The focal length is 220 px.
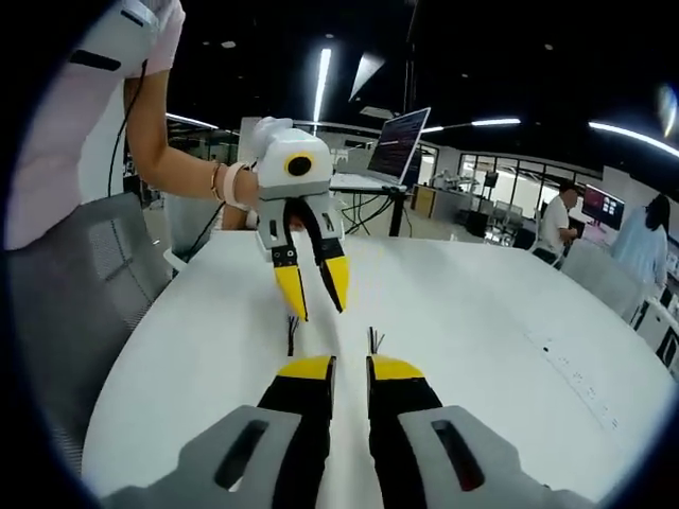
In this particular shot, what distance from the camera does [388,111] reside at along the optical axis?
466.2cm

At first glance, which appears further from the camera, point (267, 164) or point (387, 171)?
point (387, 171)

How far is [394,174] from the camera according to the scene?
0.60m

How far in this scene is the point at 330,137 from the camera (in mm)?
5874

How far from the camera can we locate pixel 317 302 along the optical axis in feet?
1.04

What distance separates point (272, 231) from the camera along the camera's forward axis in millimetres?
208

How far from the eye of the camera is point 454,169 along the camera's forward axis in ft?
18.86

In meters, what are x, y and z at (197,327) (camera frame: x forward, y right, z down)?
(0.225, -0.186, 0.085)

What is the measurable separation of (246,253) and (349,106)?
18.868 ft

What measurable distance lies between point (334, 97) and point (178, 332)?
5573 mm

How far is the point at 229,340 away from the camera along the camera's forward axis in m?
0.22

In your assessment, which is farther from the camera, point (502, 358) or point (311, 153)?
point (502, 358)

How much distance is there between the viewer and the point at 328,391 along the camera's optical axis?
7.9 centimetres

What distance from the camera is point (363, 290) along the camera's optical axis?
0.36 meters

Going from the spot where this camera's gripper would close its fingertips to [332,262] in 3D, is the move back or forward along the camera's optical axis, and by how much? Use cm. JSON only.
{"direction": "forward", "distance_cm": 7.7}

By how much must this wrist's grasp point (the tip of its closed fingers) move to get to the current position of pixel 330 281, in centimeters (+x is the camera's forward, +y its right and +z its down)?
(7.3, -2.7, -3.5)

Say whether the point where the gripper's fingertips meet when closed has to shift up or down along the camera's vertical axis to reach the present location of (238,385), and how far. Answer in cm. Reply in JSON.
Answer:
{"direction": "down", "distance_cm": 6.4}

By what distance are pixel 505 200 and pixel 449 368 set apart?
645.3 centimetres

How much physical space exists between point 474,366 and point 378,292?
0.19m

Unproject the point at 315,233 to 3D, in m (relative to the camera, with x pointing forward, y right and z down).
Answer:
(0.229, -0.033, -0.026)

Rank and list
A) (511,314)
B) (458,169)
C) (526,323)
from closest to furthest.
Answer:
(526,323) < (511,314) < (458,169)

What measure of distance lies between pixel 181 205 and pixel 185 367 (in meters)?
0.80

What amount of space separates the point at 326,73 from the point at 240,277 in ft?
13.46

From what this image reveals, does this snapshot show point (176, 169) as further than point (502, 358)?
Yes

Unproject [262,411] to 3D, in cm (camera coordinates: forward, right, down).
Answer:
(5.8, -2.8, 5.0)

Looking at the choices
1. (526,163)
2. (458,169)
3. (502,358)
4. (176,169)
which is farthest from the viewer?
(458,169)

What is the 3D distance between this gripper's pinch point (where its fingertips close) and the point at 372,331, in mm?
150
